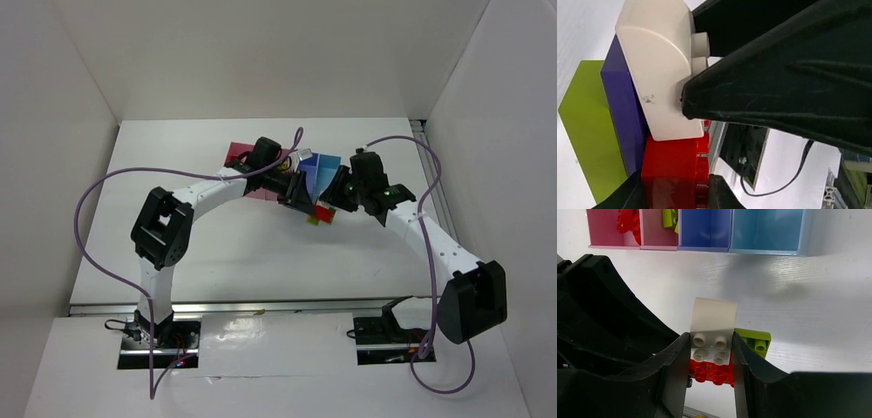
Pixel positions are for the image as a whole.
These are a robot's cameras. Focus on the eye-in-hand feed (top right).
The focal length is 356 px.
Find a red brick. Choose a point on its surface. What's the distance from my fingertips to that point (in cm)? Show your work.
Where the fingertips would meet: at (671, 182), depth ≈ 14.9 cm
Red brick: at (672, 164), depth ≈ 12.8 cm
Ahead = object depth − fingertip depth = 12.8 − 14.9 = -2.1 cm
Right of the fingertips ≈ 0.1 cm
Down from the fingertips ≈ -0.9 cm
Straight-line distance = √(ahead² + right² + down²) = √((-2.1)² + 0.1² + (-0.9)²) = 2.3 cm
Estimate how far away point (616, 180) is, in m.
0.151
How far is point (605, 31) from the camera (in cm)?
29.5
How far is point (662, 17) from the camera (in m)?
0.107
